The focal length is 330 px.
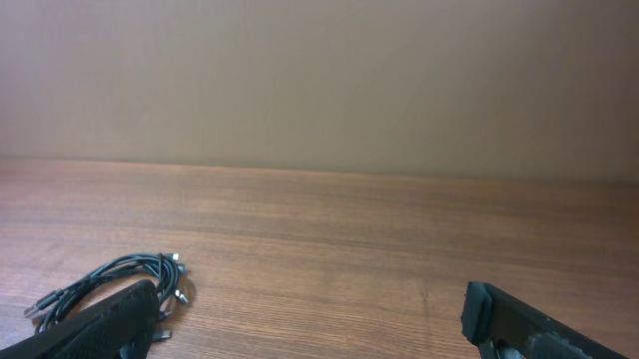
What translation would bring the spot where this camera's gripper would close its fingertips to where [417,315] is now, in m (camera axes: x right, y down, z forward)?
(0.101, 0.101, 0.224)

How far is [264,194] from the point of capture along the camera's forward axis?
557mm

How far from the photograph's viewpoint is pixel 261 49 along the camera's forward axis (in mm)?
574

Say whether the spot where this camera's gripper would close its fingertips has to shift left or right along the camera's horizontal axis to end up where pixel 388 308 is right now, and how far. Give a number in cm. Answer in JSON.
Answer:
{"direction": "right", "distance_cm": 7.4}

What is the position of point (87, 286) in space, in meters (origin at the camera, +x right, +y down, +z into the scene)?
(-0.249, 0.117, 0.348)

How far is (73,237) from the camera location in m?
0.450

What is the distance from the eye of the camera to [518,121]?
559 mm

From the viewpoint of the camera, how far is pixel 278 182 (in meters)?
0.597

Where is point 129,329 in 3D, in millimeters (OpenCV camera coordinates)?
(-47, 38, 80)

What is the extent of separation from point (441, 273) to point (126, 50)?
0.664 m

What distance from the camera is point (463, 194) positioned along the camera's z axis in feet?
1.782

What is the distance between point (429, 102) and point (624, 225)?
330 mm

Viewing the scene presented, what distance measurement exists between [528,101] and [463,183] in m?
0.174

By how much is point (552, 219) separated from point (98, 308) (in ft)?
1.838

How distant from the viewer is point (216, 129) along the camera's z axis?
0.654 m

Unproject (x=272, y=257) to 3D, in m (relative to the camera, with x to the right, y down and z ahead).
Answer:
(-0.055, 0.098, 0.403)

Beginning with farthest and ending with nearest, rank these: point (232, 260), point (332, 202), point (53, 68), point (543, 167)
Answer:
point (53, 68) > point (543, 167) > point (332, 202) > point (232, 260)

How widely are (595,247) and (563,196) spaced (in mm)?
145

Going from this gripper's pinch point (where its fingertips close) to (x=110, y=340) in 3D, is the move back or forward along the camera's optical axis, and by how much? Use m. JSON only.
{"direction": "back", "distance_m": 0.022}

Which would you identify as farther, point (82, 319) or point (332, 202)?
point (332, 202)

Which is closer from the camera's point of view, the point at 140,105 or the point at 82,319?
the point at 82,319

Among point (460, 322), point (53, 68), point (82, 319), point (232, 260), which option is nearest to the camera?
point (82, 319)

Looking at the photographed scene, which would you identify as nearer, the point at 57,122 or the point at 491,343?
the point at 491,343

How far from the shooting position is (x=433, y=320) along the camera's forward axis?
31.2cm

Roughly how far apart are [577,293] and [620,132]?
14.59 inches

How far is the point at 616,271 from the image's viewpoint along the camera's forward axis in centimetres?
36.9

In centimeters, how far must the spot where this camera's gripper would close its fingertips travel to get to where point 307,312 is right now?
25.2
